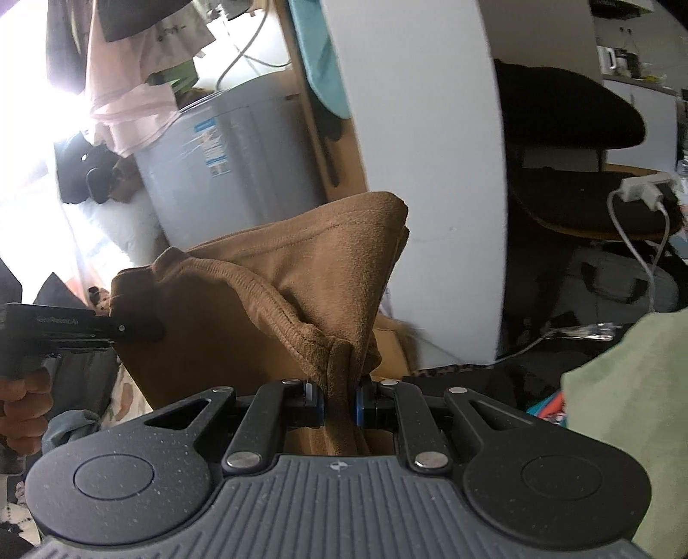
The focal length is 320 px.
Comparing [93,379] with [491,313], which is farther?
[93,379]

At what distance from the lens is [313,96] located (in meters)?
0.749

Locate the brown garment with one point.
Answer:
(310, 275)

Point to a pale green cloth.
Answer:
(632,430)

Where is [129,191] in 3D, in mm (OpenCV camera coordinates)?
(-701, -321, 871)

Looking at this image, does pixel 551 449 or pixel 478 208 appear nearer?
pixel 551 449

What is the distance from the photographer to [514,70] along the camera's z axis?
68.1 cm

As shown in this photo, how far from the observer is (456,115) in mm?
409

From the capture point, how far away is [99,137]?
2.221 feet

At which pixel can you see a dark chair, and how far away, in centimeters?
(581, 151), 73.5 centimeters

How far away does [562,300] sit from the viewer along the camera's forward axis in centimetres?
66.4

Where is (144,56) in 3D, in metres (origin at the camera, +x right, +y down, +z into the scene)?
(-0.453, -0.537, 0.491)

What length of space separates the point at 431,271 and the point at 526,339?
1.358 feet

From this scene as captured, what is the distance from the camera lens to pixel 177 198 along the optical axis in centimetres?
83.7

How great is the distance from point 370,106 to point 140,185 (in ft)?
2.703

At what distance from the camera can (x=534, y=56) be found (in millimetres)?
661

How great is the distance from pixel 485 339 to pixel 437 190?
1.144 ft

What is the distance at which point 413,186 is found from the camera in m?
0.509

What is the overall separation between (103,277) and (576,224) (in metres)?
1.505

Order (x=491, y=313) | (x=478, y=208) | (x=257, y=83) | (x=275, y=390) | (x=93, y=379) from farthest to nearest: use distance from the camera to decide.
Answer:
1. (x=93, y=379)
2. (x=257, y=83)
3. (x=491, y=313)
4. (x=478, y=208)
5. (x=275, y=390)
